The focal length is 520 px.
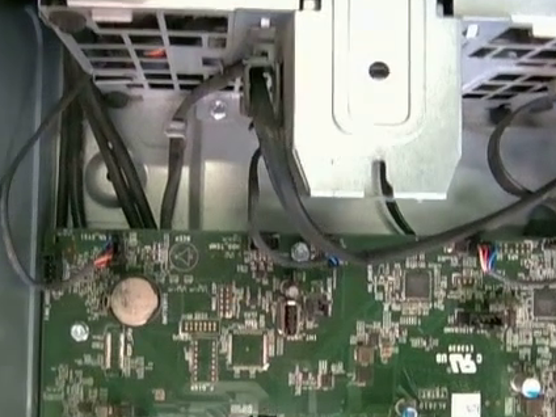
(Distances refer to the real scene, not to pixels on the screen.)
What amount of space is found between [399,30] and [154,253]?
130 millimetres

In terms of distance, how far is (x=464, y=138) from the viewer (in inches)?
10.04

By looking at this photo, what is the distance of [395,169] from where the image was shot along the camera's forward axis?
150 mm

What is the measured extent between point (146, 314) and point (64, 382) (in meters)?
0.047

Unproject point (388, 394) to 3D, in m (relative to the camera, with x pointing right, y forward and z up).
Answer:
(0.048, 0.229, -0.081)

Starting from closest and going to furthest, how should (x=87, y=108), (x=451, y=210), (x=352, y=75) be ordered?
(x=352, y=75) → (x=87, y=108) → (x=451, y=210)

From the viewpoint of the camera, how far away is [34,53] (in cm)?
20.5

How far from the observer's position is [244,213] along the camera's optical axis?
0.783ft

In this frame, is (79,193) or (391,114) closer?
(391,114)

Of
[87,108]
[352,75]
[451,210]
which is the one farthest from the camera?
[451,210]

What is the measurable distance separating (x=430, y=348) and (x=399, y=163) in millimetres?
115

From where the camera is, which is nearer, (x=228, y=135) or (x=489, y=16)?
(x=489, y=16)

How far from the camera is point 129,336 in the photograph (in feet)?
0.709

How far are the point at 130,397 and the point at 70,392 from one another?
26mm

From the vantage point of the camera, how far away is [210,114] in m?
0.239

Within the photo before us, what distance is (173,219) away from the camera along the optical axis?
0.236m

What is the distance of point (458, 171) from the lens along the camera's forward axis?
0.831 feet

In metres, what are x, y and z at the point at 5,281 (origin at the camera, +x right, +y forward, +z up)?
(-0.100, 0.180, -0.027)

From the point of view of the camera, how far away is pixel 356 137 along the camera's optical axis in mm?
149

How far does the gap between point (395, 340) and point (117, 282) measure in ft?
0.402

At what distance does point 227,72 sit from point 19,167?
87 mm

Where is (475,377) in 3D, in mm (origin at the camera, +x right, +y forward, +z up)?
(86, 235, -74)

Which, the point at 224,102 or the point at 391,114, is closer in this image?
the point at 391,114
